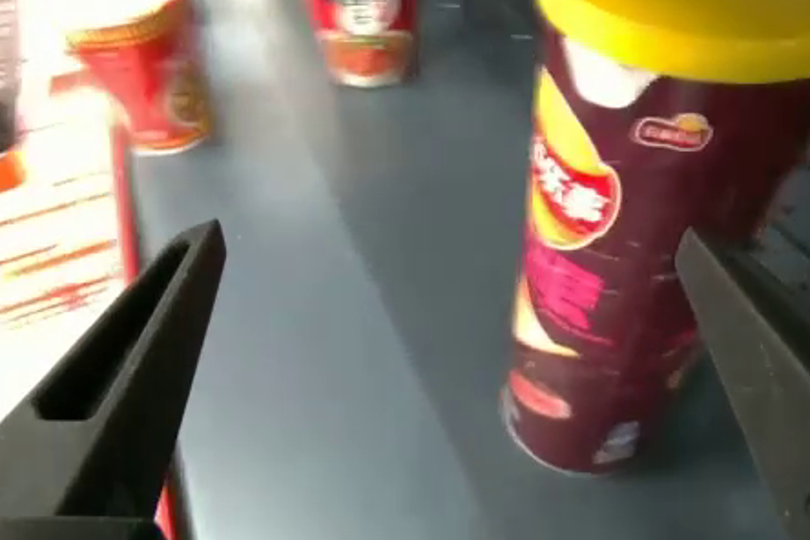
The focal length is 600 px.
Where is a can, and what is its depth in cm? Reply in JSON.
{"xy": [130, 24], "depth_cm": 34.6}
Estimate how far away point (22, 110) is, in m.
0.643
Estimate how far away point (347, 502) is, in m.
0.262
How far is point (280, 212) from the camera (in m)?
0.380
